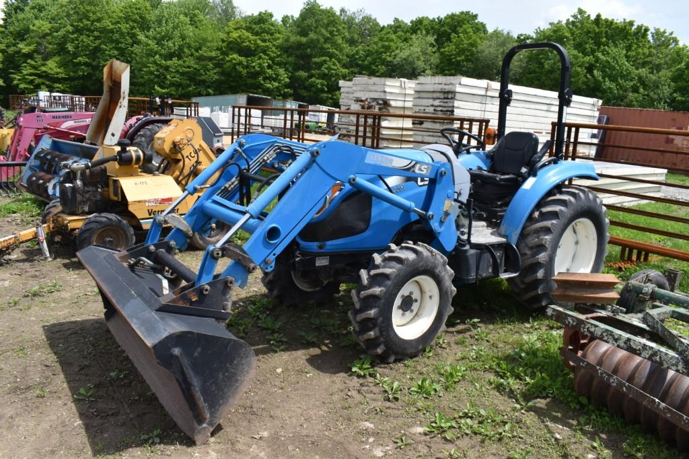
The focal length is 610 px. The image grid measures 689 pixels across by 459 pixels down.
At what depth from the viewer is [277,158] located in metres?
5.28

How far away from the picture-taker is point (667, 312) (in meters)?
4.23

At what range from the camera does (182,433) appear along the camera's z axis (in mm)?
3590

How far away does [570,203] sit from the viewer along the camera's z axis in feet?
18.2

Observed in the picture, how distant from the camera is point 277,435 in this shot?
12.0ft

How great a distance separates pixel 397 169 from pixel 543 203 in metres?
1.66

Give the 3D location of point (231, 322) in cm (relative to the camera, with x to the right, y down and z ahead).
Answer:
(-100, 82, 534)

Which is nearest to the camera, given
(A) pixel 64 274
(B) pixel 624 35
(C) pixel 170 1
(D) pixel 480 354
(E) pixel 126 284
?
(E) pixel 126 284

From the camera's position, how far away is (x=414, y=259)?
4469 millimetres

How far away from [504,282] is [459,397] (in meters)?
2.61

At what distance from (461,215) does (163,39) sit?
163ft

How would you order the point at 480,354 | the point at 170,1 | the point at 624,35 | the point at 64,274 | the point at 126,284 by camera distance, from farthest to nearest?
the point at 170,1, the point at 624,35, the point at 64,274, the point at 480,354, the point at 126,284

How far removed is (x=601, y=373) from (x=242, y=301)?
11.1 ft

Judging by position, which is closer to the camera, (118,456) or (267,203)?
(118,456)

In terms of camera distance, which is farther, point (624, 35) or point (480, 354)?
point (624, 35)

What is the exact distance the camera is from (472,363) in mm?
4660

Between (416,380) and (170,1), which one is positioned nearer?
(416,380)

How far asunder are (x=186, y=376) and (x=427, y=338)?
2.04 metres

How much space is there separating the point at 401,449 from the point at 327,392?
0.79 metres

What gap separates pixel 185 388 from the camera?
3375 millimetres

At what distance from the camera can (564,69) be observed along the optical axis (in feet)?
18.0

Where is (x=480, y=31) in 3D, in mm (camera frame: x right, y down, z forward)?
(15023, -21812, 66812)

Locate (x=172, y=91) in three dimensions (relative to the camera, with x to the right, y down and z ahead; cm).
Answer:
(-1302, -1045, 4591)
